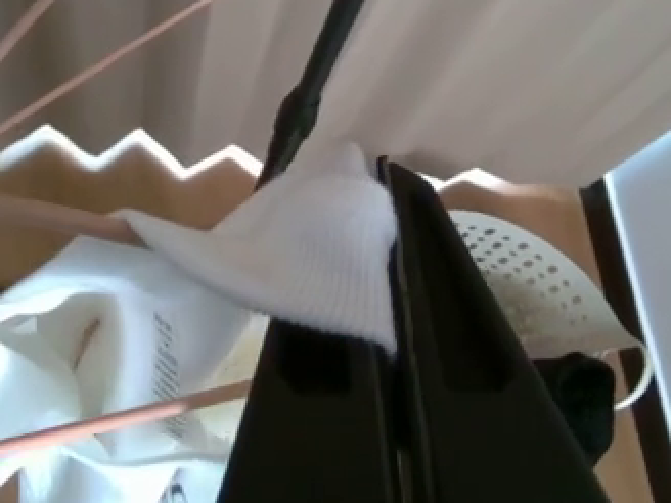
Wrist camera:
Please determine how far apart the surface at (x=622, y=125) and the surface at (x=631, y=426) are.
0.67 m
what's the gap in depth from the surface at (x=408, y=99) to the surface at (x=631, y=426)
0.29 m
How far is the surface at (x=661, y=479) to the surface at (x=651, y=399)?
0.16 m
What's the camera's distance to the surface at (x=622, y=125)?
1.41 m
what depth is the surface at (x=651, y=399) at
1.50 m
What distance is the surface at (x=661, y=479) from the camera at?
1.45 m
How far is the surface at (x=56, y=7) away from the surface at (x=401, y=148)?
0.74 m
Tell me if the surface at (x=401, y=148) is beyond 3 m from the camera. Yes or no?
no
